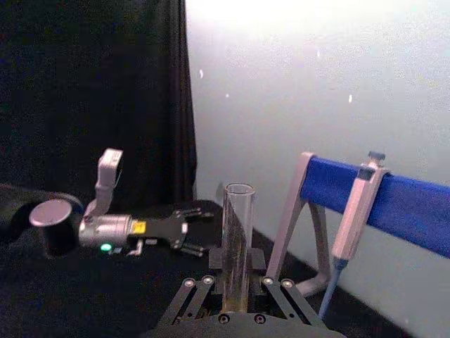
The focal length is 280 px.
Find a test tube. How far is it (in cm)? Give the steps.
Pixel: (241, 239)
Edges: (222, 246), (247, 248)
Apparent size = sqrt((247 - 222)**2 + (248 - 246)**2) = 25 px
Physical size ~ 1.3 cm
Distance from the camera = focal length * physical size / apparent size = 280 * 1.3 / 25 = 14.6 cm
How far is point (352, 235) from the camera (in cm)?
33.7
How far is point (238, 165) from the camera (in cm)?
85.7
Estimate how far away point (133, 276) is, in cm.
58.2
